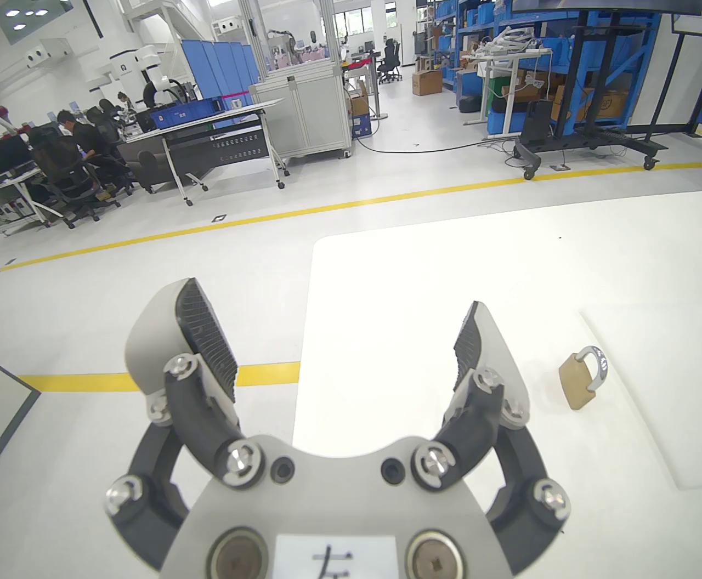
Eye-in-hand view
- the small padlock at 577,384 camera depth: 23.5 cm
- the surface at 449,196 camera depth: 192.6 cm
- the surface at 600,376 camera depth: 21.1 cm
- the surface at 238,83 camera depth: 345.1 cm
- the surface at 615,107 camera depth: 207.3 cm
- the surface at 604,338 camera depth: 28.1 cm
